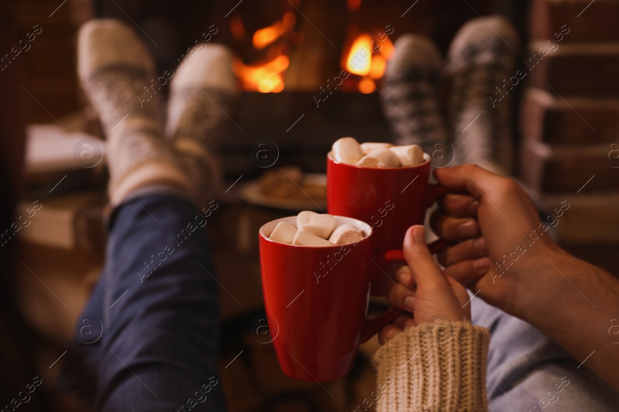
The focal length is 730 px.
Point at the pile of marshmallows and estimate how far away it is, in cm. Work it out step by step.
Pixel: (315, 231)
Edges: (272, 230), (364, 232)
Apparent span = √((364 - 272)² + (232 - 230)²) = 92 px
Real span ≈ 6.2 cm
Distance = focal length · real span / apparent span = 730 · 6.2 / 92 = 49.2 cm
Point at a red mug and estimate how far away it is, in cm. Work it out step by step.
Pixel: (320, 301)
Edges: (318, 381), (335, 216)
Apparent span = √((335 - 318)² + (381 - 216)²) = 166 px
Real span ≈ 11.4 cm
Distance = focal length · real span / apparent span = 730 · 11.4 / 166 = 50.1 cm
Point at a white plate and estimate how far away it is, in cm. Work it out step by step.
Pixel: (282, 203)
Edges: (240, 195), (326, 200)
Apparent span = √((326 - 240)² + (200 - 195)²) = 86 px
Real span ≈ 11.9 cm
Distance = focal length · real span / apparent span = 730 · 11.9 / 86 = 101.0 cm
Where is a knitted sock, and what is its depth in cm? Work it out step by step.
Pixel: (126, 108)
Edges: (99, 19), (148, 184)
Apparent span = √((148 - 99)² + (184 - 19)²) = 172 px
Real span ≈ 25.0 cm
Distance = focal length · real span / apparent span = 730 · 25.0 / 172 = 106.1 cm
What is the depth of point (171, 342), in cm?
62.5
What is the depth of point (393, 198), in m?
0.53
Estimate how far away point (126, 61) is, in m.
1.09
